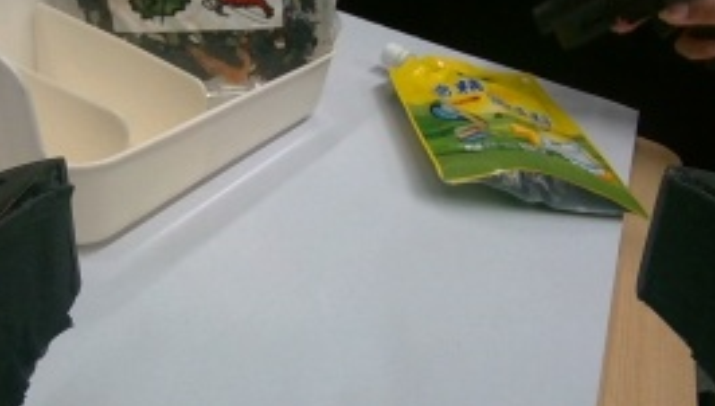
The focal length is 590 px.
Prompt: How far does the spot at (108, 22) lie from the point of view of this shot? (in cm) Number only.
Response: 31.4

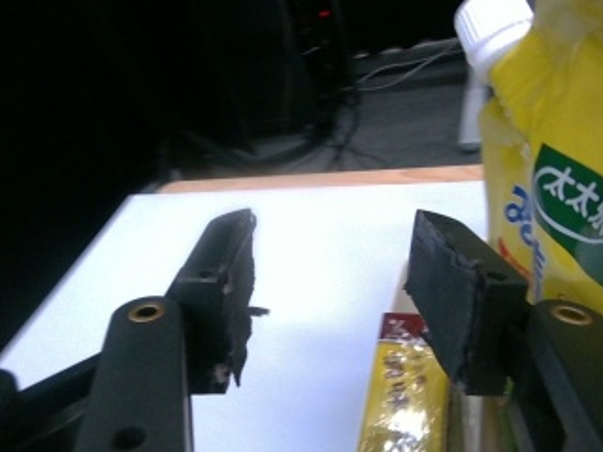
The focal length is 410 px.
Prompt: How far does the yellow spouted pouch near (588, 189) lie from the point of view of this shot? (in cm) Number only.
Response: 8.8

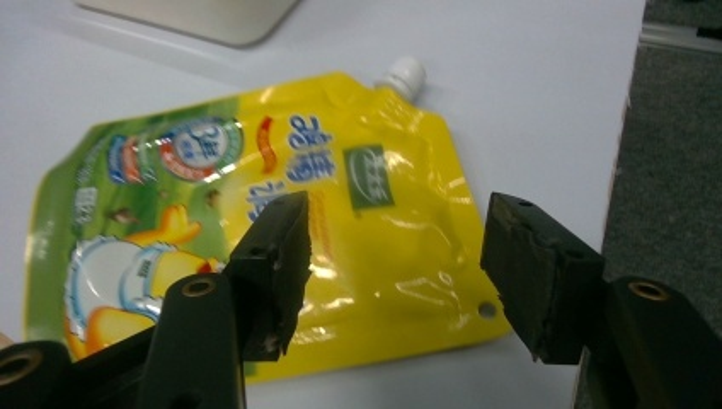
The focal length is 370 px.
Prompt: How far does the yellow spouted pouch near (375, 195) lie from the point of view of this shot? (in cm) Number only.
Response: 16.5

